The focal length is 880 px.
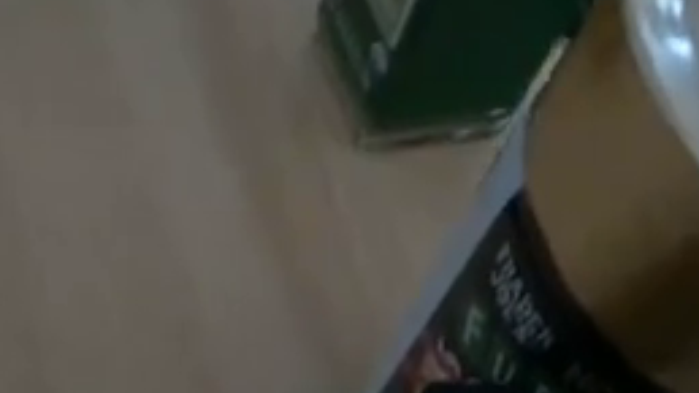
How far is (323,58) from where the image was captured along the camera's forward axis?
226mm

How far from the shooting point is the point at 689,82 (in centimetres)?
8.1

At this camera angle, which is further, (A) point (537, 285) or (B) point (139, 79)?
(B) point (139, 79)

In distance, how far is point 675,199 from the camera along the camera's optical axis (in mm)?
80

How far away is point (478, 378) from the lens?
0.378ft

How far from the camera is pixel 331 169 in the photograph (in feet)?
0.687

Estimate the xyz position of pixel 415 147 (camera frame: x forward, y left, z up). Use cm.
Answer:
(21.9, -1.7, 1.2)

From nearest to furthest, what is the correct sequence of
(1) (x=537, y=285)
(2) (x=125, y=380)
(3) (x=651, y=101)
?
(3) (x=651, y=101) → (1) (x=537, y=285) → (2) (x=125, y=380)

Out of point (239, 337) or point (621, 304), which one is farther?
point (239, 337)

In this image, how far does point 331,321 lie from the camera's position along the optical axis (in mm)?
186

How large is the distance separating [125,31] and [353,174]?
0.213 feet

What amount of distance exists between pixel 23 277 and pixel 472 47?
103 mm

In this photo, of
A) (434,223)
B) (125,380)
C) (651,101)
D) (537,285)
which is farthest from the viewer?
(434,223)

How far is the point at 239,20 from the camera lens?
23.0 cm

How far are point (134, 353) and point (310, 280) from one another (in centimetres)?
4.0

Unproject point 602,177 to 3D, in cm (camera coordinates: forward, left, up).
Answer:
(8.8, -2.5, 0.2)

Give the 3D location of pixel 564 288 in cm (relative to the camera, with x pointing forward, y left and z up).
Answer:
(9.6, -2.4, -1.0)

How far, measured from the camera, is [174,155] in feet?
0.659

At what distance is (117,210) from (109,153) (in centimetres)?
1.5

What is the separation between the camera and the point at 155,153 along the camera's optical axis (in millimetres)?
200

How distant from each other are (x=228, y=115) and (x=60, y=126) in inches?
1.48

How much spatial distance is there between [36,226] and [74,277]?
14 mm

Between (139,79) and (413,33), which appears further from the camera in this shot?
(139,79)
